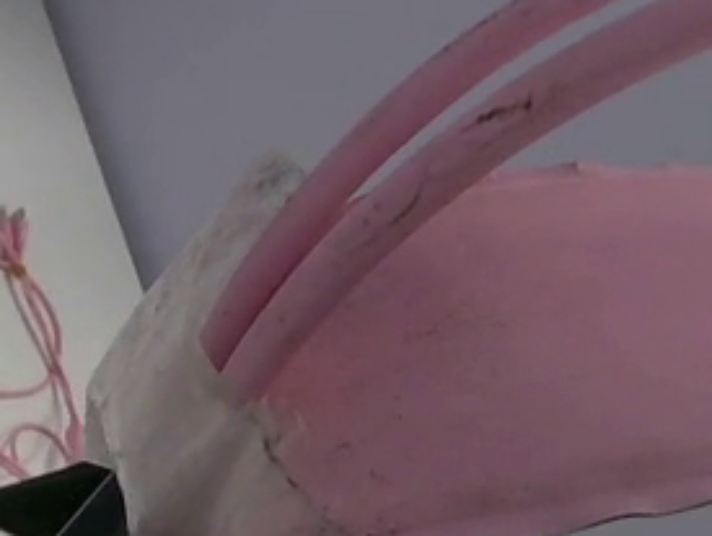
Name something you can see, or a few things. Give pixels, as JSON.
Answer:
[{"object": "flat pink band", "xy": [643, 327]}]

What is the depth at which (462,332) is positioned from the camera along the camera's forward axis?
9.6 cm

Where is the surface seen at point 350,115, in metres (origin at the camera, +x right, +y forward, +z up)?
(-0.007, 0.912, 0.133)

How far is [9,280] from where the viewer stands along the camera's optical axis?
2.464 feet

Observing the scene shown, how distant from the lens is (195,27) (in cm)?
94.0

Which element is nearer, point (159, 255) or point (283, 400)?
point (283, 400)

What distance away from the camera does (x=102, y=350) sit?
846 mm

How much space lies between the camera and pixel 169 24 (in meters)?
0.946

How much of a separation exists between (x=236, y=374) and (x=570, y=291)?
0.032 metres

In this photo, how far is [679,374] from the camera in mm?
93

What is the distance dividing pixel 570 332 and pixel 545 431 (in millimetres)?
10

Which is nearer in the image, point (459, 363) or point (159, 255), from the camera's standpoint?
point (459, 363)

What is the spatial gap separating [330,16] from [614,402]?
33.50 inches

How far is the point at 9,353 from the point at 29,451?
7.6cm

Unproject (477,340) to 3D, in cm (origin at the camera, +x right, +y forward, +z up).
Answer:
(1.1, 9.5, -0.7)

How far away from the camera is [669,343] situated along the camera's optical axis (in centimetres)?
9.5

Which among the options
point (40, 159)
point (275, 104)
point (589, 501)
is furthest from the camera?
point (275, 104)

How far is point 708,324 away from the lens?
0.315ft
